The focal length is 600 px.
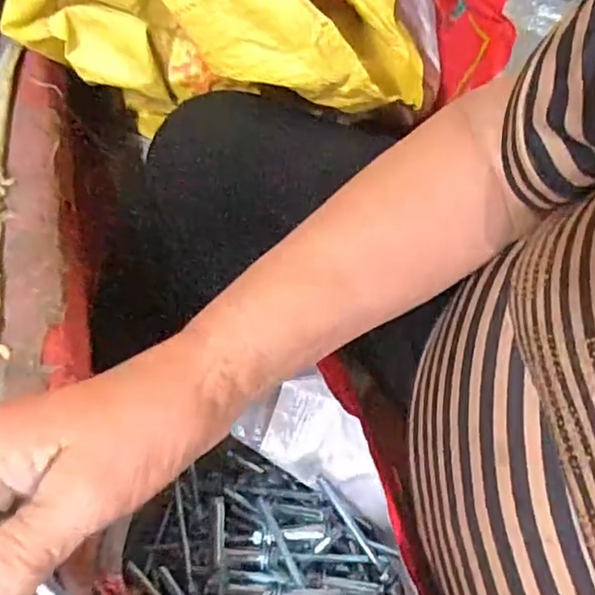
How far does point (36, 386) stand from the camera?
37.1 centimetres

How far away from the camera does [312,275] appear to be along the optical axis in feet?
0.924

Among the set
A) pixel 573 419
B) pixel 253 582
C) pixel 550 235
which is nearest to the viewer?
pixel 573 419

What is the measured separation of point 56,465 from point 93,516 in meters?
0.022

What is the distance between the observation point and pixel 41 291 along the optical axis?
403 mm

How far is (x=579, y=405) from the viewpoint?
0.209 metres

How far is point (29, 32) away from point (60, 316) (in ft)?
0.724

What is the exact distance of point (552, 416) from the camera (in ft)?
0.735

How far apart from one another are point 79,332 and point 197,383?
171 mm

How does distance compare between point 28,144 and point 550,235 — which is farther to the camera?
point 28,144

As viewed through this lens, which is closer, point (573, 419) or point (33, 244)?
point (573, 419)

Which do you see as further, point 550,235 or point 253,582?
point 253,582

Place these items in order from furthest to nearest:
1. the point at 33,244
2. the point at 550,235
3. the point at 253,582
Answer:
the point at 253,582
the point at 33,244
the point at 550,235

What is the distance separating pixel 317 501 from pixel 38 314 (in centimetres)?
25.3

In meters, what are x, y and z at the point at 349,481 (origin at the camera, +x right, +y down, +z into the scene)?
(0.046, 0.147, 0.488)

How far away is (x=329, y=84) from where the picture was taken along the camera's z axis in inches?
16.20

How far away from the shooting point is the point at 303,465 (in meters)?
0.480

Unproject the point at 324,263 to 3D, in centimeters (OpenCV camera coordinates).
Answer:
(1.5, -1.7, 28.7)

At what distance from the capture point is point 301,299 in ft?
0.913

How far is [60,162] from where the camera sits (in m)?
0.453

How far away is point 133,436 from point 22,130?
0.988 feet

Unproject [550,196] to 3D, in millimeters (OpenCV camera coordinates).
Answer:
(113, -45, 249)

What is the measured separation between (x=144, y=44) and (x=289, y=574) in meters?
0.415
